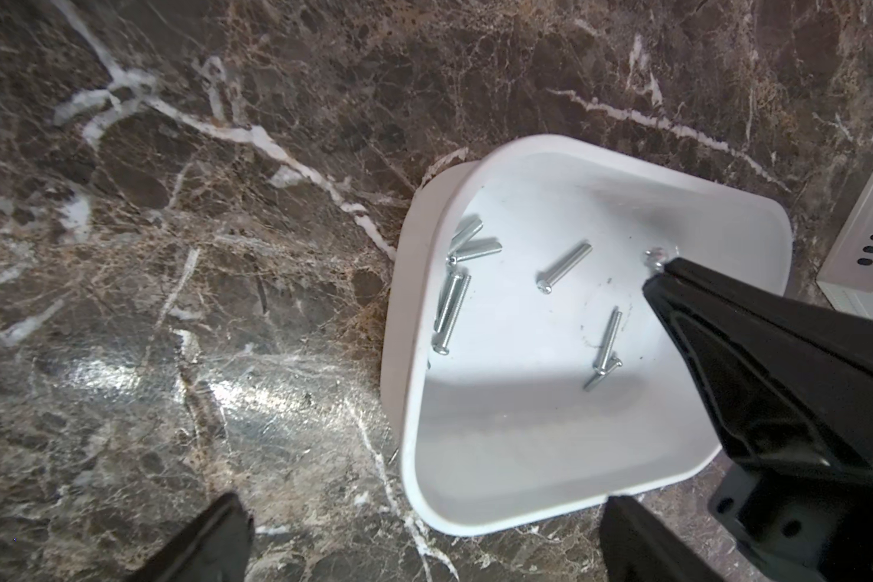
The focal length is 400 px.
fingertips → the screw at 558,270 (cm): 18.1
